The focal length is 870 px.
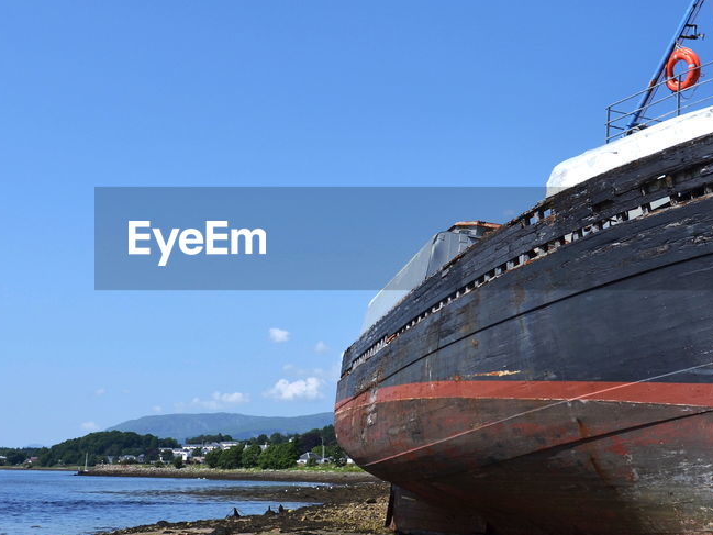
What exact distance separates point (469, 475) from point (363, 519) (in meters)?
14.9

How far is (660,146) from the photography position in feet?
42.1

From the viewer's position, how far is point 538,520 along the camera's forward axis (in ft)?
45.0

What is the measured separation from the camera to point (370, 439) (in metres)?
19.6

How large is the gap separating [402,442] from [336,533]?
874 cm

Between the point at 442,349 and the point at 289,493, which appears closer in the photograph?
the point at 442,349

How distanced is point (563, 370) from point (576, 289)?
111 centimetres

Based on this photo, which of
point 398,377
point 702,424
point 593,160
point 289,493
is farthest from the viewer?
point 289,493

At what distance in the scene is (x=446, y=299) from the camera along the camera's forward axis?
15.3 metres

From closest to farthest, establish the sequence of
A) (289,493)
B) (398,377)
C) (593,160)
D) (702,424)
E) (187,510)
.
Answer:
1. (702,424)
2. (593,160)
3. (398,377)
4. (187,510)
5. (289,493)

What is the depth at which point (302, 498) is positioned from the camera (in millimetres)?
56368

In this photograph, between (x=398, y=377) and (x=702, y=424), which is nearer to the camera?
(x=702, y=424)

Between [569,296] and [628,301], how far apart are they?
84 centimetres

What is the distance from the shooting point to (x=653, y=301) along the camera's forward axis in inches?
442

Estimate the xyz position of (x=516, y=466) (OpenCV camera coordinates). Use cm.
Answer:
(234, 292, 1307)

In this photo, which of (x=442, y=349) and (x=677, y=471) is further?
(x=442, y=349)

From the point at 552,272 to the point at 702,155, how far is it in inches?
98.0

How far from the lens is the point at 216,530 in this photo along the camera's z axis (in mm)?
28055

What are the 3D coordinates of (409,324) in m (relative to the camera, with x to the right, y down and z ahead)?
(1.03, 1.13, 17.44)

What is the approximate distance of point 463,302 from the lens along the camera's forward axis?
14311 mm

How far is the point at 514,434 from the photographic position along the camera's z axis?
12802 millimetres

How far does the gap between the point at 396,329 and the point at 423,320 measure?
2.33m

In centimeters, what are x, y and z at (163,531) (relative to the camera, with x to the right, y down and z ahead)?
(-645, 876, 2889)
